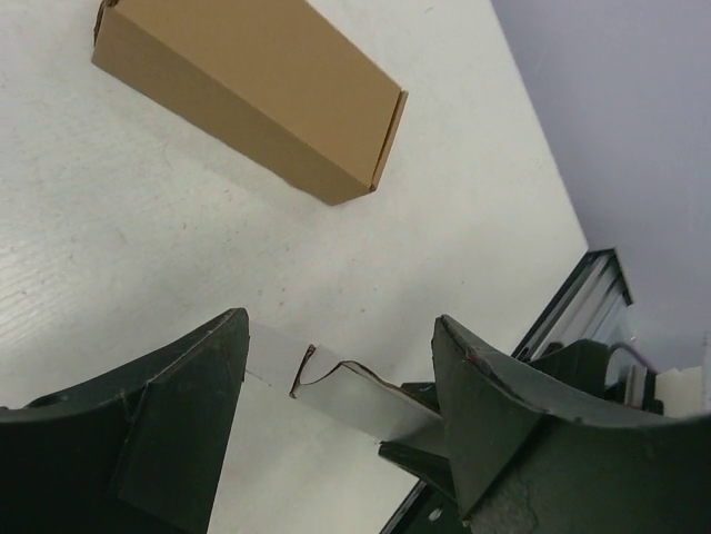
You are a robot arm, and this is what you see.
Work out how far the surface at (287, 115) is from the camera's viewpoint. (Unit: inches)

10.4 inches

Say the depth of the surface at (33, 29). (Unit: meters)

0.233 meters

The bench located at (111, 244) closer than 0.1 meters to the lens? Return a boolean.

false

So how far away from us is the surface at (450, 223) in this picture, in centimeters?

42.0 centimeters

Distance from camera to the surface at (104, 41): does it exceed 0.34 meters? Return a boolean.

false

